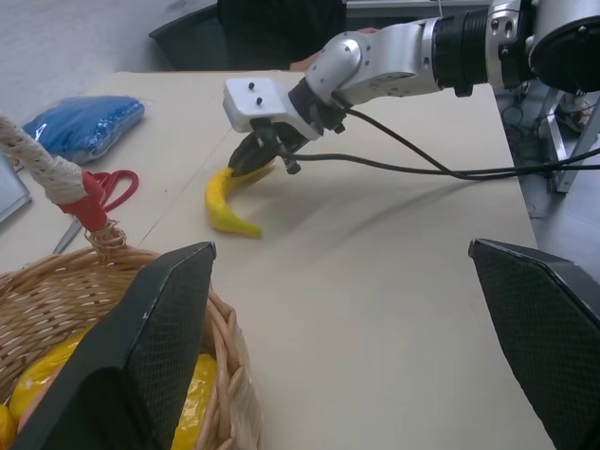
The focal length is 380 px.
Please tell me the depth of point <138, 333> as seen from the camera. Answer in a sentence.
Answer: In this image, the depth of point <138, 333> is roughly 0.059 m.
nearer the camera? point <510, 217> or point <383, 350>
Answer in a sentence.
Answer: Of point <510, 217> and point <383, 350>, the camera is closer to point <383, 350>.
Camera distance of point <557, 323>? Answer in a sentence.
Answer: Relative to the camera, point <557, 323> sits at a depth of 0.068 m.
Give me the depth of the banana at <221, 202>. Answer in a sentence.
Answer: The depth of the banana at <221, 202> is 0.409 m.
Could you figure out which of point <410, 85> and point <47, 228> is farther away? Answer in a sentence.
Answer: Depth comparison of point <410, 85> and point <47, 228>: the farther is point <47, 228>.
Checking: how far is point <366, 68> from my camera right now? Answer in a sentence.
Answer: Point <366, 68> lies at roughly 0.321 m from the camera.
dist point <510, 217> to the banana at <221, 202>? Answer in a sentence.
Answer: The Euclidean distance from point <510, 217> to the banana at <221, 202> measures 0.299 m.
